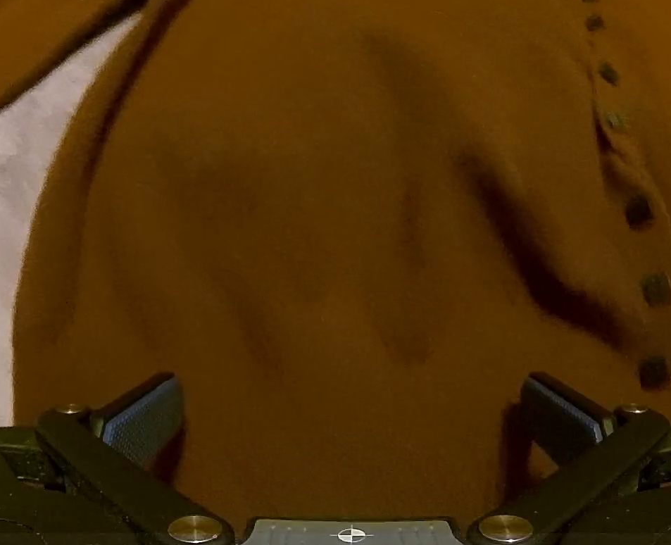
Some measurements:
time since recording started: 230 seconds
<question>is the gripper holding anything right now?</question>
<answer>no, its jaws are open with nothing gripped between them.</answer>
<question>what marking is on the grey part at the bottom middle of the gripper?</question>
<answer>a small round crosshair target symbol</answer>
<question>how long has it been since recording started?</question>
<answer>230 seconds</answer>
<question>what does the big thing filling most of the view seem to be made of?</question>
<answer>soft knit fabric</answer>
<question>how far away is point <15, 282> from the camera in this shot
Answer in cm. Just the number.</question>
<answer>18.7</answer>
